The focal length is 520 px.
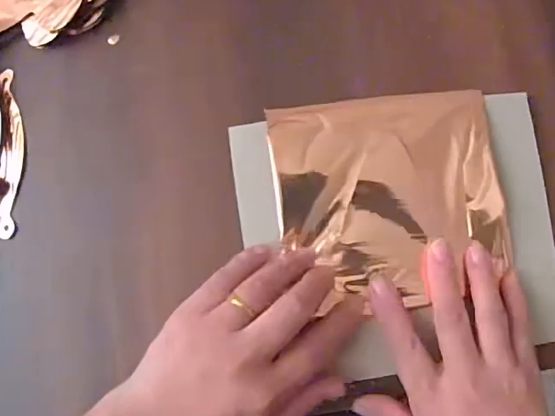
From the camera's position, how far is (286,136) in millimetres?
308

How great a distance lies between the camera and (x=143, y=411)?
0.24m

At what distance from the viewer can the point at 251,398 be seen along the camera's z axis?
0.25 meters

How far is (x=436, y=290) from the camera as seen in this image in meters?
0.28

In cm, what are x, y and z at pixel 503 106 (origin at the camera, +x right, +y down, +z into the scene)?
(14.0, -6.8, 30.6)

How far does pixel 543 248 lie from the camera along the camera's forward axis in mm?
295

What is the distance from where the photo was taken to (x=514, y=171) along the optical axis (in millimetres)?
300

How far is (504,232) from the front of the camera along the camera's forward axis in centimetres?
29.9

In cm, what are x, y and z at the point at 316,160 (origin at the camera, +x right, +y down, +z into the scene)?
(2.3, -2.8, 30.7)

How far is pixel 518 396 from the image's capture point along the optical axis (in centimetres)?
24.1

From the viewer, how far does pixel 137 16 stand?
0.35 m

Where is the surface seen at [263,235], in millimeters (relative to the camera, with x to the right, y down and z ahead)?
(-8, 16, 309)
